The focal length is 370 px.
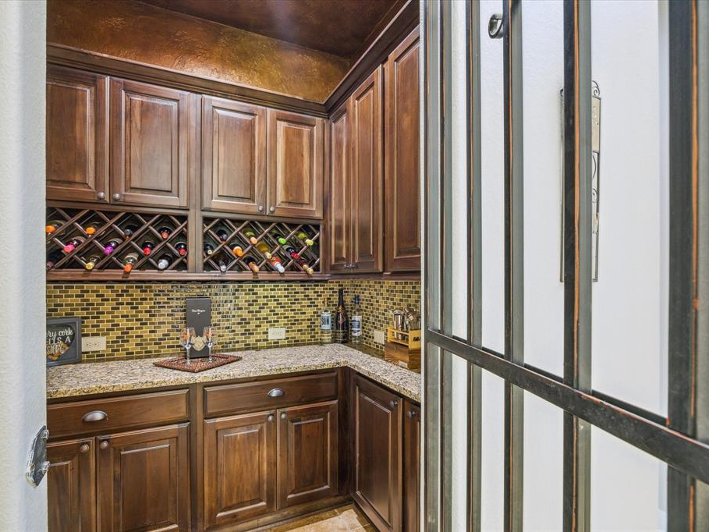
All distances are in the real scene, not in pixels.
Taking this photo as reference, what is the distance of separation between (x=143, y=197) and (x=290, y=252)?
3.22 feet

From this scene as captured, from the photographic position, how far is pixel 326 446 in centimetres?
227

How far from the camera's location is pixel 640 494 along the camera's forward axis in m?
0.90

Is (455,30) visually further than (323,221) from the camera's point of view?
No

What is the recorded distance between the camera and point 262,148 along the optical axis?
2458 millimetres

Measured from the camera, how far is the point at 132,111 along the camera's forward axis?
2136 mm

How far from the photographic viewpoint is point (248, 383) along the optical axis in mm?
2089

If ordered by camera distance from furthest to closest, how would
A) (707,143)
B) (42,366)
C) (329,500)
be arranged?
1. (329,500)
2. (42,366)
3. (707,143)

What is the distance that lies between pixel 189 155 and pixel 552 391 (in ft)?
7.57

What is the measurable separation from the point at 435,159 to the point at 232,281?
172 cm

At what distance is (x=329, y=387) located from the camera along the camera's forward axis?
228cm

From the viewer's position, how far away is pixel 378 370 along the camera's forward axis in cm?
201

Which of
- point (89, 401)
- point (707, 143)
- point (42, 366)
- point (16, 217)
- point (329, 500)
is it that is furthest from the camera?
point (329, 500)

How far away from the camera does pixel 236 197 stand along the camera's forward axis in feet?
7.87

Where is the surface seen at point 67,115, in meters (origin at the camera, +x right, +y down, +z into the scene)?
(-1.60, -0.84, 1.98)

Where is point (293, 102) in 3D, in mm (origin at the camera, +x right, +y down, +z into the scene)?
(-427, -1138, 2553)

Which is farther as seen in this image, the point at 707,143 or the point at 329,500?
the point at 329,500

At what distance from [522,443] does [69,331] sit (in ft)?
8.03

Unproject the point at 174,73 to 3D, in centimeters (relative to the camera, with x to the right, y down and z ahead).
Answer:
(-111, -118, 221)

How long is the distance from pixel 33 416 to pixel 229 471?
5.23ft

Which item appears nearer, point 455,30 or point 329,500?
point 455,30

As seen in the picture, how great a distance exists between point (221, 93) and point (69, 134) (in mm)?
895

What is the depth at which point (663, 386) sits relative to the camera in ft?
2.56
